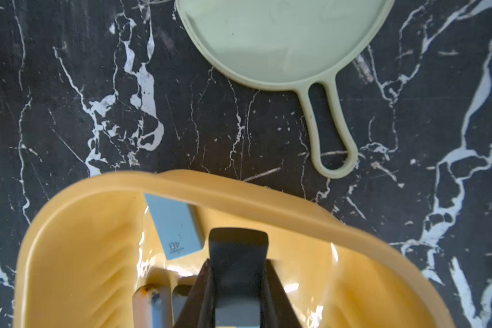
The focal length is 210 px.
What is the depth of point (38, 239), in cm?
7.3
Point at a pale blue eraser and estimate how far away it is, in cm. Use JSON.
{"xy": [173, 215], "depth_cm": 12.6}
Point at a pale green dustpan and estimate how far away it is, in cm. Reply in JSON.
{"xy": [278, 24], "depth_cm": 11.2}
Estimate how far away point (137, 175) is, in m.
0.070
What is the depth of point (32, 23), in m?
0.134
